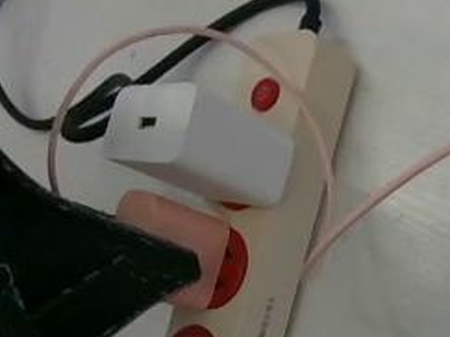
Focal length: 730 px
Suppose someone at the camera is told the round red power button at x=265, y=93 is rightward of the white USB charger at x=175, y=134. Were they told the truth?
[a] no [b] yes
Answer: b
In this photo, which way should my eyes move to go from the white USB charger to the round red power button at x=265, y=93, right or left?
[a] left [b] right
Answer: b
